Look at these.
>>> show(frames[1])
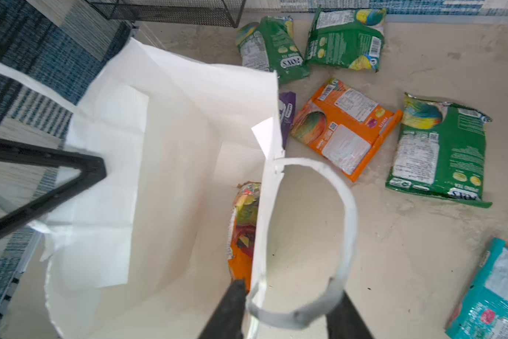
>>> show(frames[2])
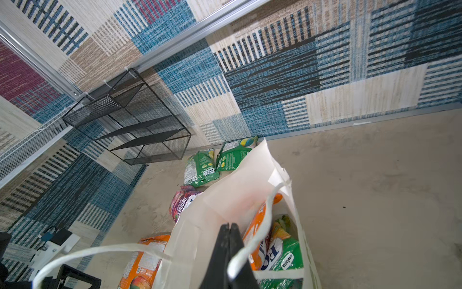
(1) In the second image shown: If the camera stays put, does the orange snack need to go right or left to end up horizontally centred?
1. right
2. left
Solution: 1
